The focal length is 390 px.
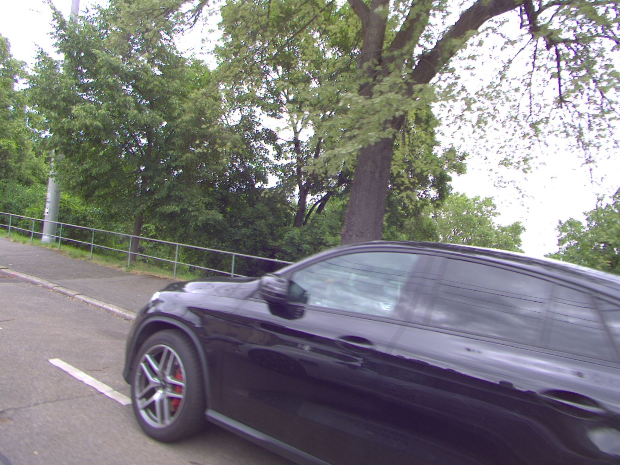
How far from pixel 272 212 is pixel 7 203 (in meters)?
14.0

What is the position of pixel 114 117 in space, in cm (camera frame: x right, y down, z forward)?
(-595, -337, 1231)

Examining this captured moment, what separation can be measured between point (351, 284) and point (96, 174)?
903 cm

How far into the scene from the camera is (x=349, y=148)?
592 cm

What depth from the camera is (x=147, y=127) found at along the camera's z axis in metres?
11.2

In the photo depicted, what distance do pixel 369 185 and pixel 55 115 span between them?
9485 mm

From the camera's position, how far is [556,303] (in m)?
1.78

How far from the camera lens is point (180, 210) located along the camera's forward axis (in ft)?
37.6

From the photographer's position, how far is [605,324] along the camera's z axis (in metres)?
1.64

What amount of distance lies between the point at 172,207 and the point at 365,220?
6.10 metres

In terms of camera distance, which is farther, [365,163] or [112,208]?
[112,208]

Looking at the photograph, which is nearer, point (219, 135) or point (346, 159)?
point (346, 159)

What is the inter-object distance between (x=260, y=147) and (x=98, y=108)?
8.03 meters

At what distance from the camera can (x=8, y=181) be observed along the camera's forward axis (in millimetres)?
20630

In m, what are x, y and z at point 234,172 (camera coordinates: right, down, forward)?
(-2.99, -2.29, 15.68)

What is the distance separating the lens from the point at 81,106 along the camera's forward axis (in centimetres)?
1063

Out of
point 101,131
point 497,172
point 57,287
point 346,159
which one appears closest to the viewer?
point 346,159

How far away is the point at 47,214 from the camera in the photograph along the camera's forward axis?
15.3m

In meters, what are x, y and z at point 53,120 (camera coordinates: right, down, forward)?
(-6.35, -2.66, 10.07)

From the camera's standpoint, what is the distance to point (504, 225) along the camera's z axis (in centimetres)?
4541

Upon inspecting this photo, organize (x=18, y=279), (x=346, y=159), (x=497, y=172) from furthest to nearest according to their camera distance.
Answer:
(x=497, y=172) → (x=18, y=279) → (x=346, y=159)

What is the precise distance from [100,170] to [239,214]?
577 cm
